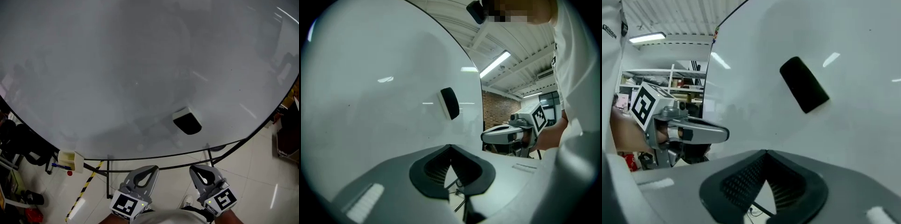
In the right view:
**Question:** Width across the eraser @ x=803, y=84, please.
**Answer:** 62 mm.

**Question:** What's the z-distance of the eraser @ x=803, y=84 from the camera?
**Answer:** 226 mm.

